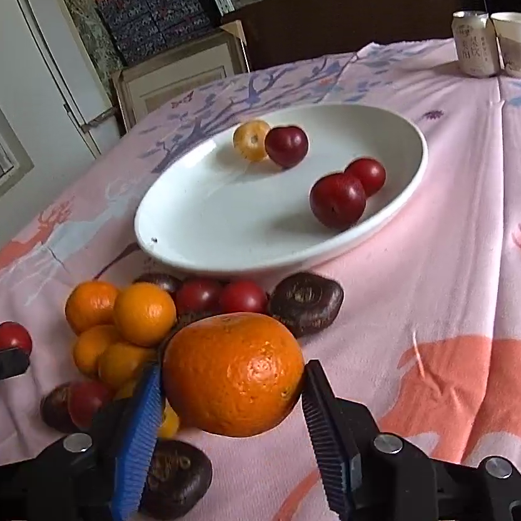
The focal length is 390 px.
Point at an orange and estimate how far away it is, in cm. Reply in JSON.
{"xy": [230, 370], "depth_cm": 10.5}
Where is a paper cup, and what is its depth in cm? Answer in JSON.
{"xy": [518, 31], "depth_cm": 31.4}
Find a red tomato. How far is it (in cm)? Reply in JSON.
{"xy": [11, 333], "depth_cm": 23.1}
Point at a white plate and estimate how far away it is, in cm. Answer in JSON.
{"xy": [219, 215], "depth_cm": 34.3}
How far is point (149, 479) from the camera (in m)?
0.156
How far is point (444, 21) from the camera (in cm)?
88.4
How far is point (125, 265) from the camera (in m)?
0.357
